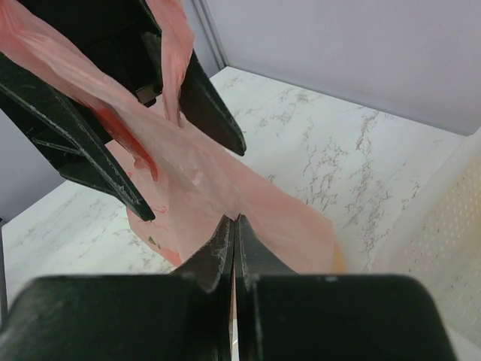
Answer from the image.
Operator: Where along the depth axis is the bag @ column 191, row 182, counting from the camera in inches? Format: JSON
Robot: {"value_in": 5.7}
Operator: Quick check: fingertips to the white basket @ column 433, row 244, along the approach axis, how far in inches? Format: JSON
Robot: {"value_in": 2.2}
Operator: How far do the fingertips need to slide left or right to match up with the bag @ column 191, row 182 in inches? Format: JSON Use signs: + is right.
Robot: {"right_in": -0.8}
